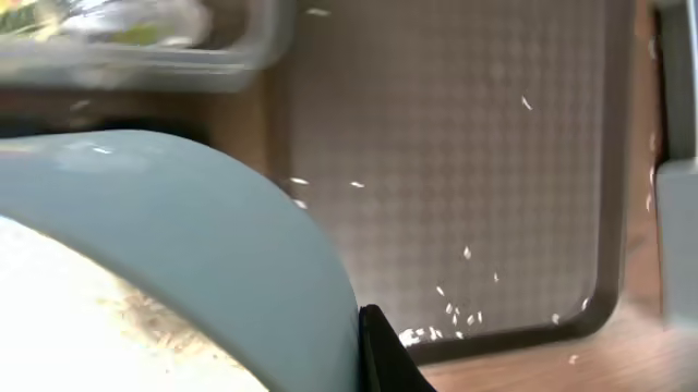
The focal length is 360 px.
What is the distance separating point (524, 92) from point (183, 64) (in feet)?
0.84

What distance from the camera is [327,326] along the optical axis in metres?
0.07

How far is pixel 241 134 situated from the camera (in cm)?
23.3

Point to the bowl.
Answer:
(196, 240)

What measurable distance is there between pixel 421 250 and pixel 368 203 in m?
0.06

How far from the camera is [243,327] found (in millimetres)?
56

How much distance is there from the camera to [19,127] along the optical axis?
200 millimetres

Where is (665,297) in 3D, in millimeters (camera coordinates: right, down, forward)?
(308, 100, 344)

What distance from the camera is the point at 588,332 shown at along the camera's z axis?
1.046 feet

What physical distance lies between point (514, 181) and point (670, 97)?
0.591ft

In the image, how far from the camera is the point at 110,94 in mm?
212

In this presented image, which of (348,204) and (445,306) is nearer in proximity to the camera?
(348,204)

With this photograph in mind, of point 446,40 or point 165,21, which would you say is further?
point 446,40

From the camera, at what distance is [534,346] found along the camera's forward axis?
30.9 cm

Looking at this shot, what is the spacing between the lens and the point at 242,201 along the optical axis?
7.7cm

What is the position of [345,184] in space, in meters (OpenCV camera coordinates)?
(-0.005, -0.009, 0.255)

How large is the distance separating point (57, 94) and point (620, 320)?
487 mm

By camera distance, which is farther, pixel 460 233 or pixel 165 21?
pixel 460 233
